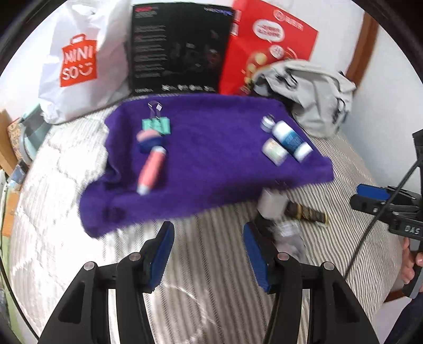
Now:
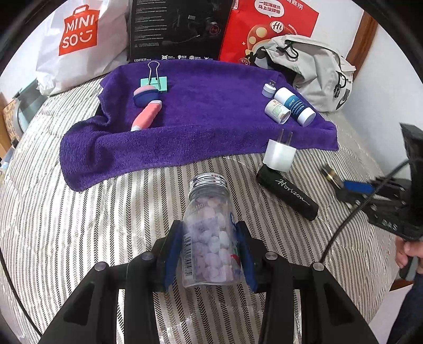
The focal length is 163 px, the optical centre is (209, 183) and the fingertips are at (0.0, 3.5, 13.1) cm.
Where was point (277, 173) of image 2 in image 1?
[270, 221]
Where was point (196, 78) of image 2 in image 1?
[197, 116]
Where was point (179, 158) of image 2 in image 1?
[183, 212]
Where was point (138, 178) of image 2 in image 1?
[148, 228]
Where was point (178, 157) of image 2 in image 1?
[182, 211]
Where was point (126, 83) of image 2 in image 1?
[130, 125]
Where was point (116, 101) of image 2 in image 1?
[122, 151]
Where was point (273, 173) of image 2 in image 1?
[265, 222]
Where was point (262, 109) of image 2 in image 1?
[261, 149]
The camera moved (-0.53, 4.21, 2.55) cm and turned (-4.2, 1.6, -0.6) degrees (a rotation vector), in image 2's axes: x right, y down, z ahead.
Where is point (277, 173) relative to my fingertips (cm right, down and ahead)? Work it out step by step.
Same point in image 1: (270, 221)
Lens distortion: too large to triangulate
Depth by eye ≈ 15.8 cm
Right of the camera ≈ 7.1 cm
Down from the camera ≈ -1.0 cm
From the fingertips = (right, down, depth) - fingertips = (7.1, -1.0, 15.8) - (0.0, 3.5, 13.1) = (7.1, -4.5, 2.7) cm
If I closed now, would that point be between the fingertips? no
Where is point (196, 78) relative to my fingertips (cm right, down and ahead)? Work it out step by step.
Same point in image 1: (197, 116)
Lens distortion: too large to triangulate
Depth by eye ≈ 25.3 cm
Right of the camera ≈ -2.3 cm
Down from the camera ≈ -19.3 cm
From the fingertips = (right, down, depth) - fingertips = (-2.3, -19.3, 25.3) - (0.0, 3.5, 13.1) = (-2.3, -22.8, 12.2) cm
If I closed now, would that point be between the fingertips? no
